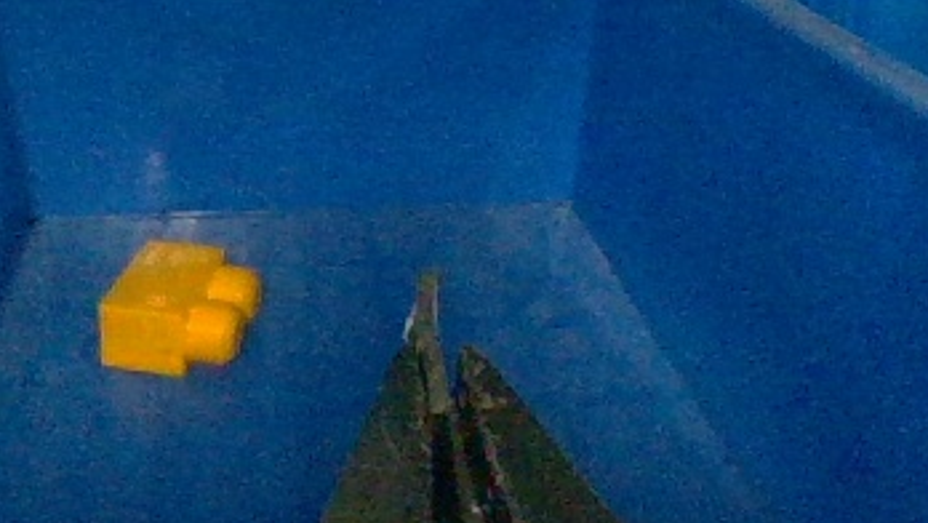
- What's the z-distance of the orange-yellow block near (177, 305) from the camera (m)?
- Around 0.459 meters
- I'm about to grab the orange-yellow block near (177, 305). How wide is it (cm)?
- Around 6.5 centimeters
